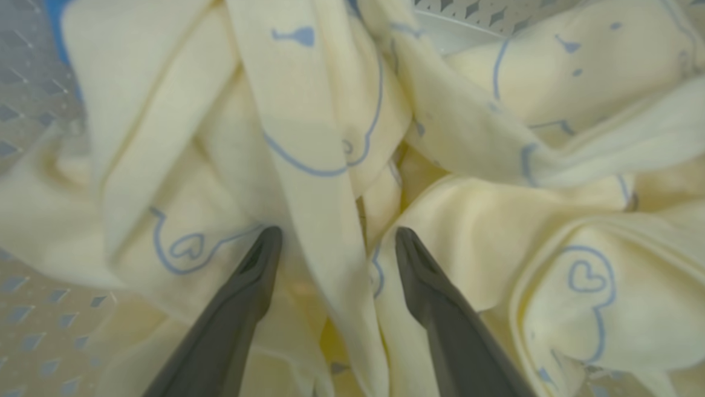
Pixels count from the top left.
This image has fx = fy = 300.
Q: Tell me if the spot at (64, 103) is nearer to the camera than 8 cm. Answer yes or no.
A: No
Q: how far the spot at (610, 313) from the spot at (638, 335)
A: 12 mm
